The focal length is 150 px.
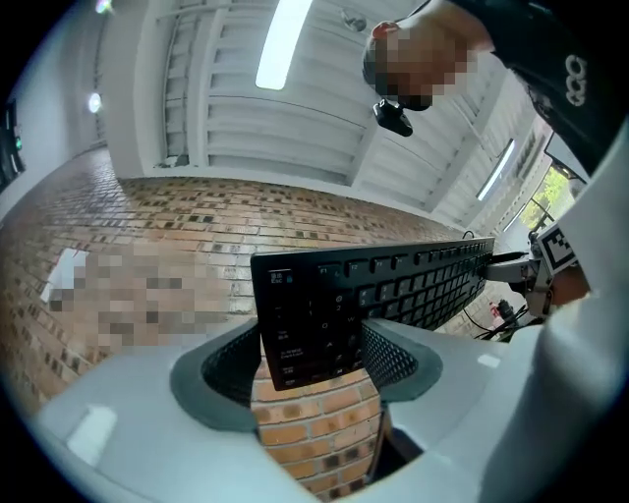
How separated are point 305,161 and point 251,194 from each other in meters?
0.819

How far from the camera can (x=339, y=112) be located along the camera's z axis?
108.1 centimetres

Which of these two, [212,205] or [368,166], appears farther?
[368,166]

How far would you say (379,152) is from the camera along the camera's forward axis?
55.79 inches

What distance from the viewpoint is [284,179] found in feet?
3.844

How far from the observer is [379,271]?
0.308ft

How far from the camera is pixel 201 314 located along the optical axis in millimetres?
361

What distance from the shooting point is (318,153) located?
136.5 cm

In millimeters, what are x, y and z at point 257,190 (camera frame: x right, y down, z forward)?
(-377, -397, 932)

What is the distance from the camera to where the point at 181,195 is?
0.692 m

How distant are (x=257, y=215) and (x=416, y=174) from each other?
210.6cm

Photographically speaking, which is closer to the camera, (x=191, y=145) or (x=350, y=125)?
(x=191, y=145)

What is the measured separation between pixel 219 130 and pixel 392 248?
66.24 inches

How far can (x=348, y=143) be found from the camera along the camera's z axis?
4.336 feet

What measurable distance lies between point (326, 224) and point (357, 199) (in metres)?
0.614

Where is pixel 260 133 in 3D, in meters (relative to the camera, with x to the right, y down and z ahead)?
(-0.485, -1.063, 1.119)

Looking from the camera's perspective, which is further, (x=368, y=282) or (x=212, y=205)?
(x=212, y=205)
